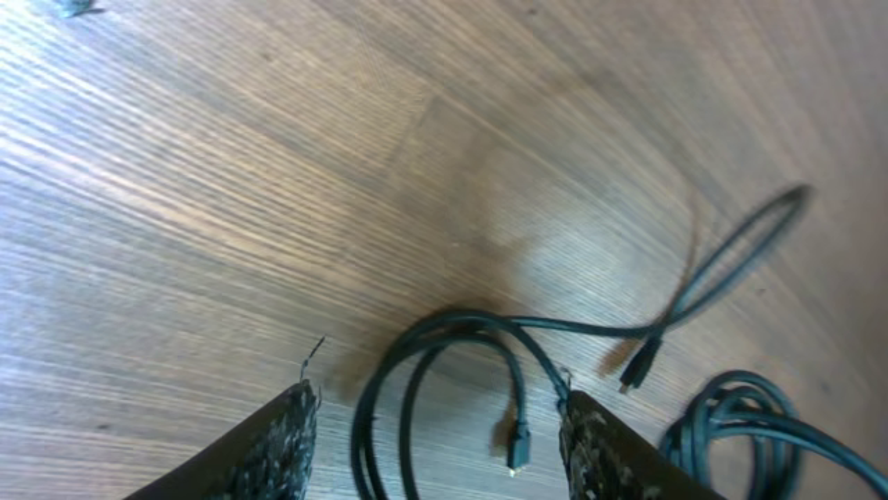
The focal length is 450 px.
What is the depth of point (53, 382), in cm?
16.4
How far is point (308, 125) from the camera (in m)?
0.176
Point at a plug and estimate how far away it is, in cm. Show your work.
Position in the image: (640, 365)
Edge pixels: (623, 392), (658, 337)
Span in pixels = sqrt((658 - 623)**2 + (392 - 337)**2) = 65 px
Physical span ~ 4.5 cm
Depth = focal length * physical span / span in pixels = 450 * 4.5 / 65 = 31.2 cm
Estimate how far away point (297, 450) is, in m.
0.084
